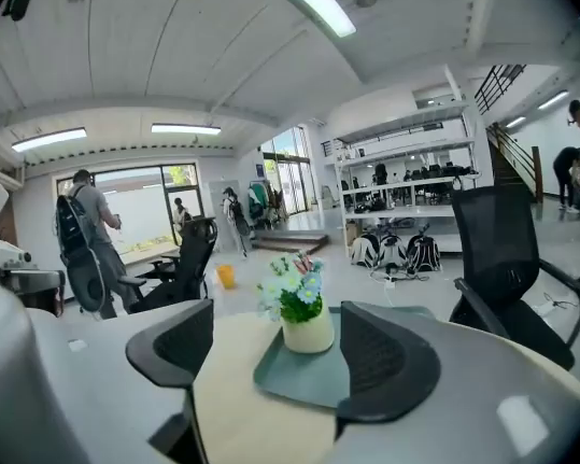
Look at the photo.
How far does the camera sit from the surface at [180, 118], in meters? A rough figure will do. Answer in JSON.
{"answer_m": 2.1}
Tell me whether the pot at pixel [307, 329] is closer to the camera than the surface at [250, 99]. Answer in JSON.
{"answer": true}
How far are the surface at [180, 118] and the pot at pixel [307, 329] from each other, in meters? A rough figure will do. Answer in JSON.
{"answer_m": 3.5}
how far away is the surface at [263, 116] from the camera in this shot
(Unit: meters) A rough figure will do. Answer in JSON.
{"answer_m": 2.8}
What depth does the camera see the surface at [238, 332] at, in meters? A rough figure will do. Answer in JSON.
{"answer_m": 0.4}
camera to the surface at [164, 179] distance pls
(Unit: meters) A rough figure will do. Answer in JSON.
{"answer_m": 3.2}
